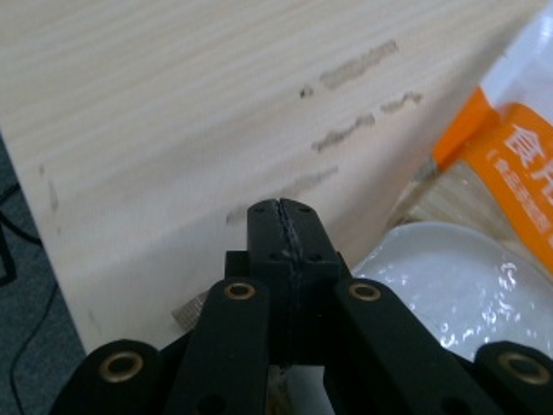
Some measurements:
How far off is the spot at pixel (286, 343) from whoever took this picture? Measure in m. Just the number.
0.084
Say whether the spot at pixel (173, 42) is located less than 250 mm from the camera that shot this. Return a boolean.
true
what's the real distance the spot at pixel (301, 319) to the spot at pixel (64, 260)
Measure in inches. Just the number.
4.1
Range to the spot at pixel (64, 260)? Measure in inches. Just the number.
5.5
